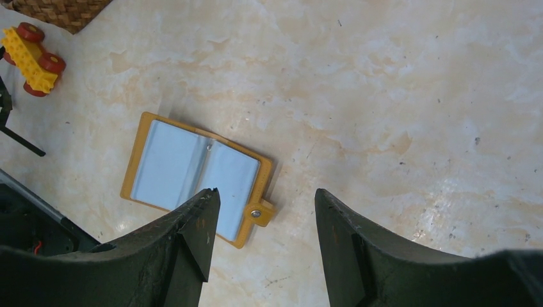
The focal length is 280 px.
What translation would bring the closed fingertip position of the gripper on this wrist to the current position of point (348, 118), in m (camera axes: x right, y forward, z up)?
(0.076, 0.113, 0.055)

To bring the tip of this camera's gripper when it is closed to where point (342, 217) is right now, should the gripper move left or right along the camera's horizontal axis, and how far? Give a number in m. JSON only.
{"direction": "right", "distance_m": 0.029}

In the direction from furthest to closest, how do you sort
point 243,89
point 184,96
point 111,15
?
point 111,15, point 184,96, point 243,89

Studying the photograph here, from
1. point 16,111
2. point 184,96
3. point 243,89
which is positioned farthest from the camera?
point 16,111

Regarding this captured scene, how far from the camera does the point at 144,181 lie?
306 millimetres

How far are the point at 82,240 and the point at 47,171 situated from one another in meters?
0.12

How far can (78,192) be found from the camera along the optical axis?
396 millimetres

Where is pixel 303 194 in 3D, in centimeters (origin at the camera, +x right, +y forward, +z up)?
(3.2, 28.0, -3.9)

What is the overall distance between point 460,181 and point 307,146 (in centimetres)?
13.5

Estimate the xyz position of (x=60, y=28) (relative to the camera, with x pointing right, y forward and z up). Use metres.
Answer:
(-0.303, 0.393, 0.183)

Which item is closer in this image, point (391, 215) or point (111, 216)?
point (391, 215)

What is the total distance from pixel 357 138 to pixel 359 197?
0.06 meters

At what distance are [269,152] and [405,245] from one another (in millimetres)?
220

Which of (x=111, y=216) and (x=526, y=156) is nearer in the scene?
(x=526, y=156)

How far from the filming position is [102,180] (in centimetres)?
37.7

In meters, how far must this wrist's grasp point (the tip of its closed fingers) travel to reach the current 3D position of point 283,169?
0.14

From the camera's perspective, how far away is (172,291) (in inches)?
3.16

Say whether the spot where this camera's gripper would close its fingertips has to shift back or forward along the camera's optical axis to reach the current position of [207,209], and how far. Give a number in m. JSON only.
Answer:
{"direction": "back", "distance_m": 0.027}

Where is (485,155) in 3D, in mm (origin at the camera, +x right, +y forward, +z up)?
(176, 225, 0)

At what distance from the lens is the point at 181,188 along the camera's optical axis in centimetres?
30.8

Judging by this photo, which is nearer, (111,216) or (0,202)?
(111,216)

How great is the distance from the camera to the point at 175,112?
1.082ft

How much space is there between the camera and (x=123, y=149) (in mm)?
361

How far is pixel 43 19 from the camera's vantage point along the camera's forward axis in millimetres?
339

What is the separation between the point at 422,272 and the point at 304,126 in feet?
0.78

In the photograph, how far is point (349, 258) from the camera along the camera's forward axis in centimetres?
8.4

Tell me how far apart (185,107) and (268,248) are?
18.6cm
